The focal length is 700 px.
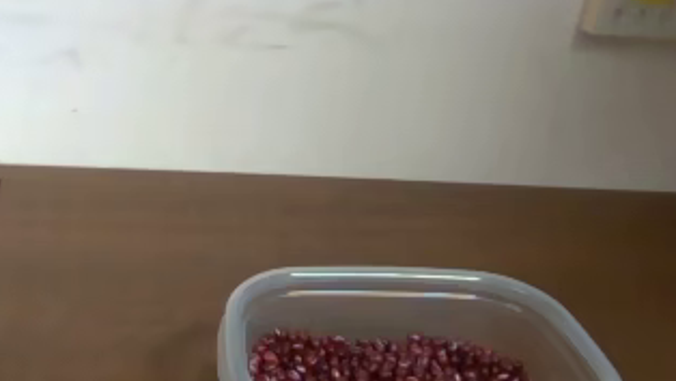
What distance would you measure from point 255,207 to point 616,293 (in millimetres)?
274

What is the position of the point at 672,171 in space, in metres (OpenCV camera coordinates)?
(0.310, -0.016, 0.704)

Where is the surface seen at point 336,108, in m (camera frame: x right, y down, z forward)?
(-0.003, -0.070, 0.620)

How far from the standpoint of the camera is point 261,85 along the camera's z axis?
600 mm

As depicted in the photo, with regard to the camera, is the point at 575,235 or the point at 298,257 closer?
the point at 298,257

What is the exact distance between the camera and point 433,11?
0.602 meters

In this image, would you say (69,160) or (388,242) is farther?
(69,160)

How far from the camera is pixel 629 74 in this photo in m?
0.655

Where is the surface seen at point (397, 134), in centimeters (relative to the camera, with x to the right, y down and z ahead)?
(5.0, -4.8, 64.0)

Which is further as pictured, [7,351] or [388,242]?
[388,242]

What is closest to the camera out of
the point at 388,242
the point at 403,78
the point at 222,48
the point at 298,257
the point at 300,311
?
the point at 300,311

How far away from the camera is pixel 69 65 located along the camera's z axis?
56.4 cm

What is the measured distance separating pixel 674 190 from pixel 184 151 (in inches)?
18.51

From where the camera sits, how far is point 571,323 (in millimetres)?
326

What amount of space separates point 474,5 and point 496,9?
0.019 meters

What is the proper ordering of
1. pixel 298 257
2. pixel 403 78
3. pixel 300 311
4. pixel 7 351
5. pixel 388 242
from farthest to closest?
pixel 403 78 > pixel 388 242 > pixel 298 257 > pixel 7 351 > pixel 300 311

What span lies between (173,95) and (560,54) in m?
0.332

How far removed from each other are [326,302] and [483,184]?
1.212ft

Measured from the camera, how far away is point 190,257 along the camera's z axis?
481mm

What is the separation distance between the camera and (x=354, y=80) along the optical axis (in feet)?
2.012

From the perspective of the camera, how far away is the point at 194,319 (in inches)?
16.37

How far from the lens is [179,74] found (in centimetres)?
58.3

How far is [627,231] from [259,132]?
0.321 metres
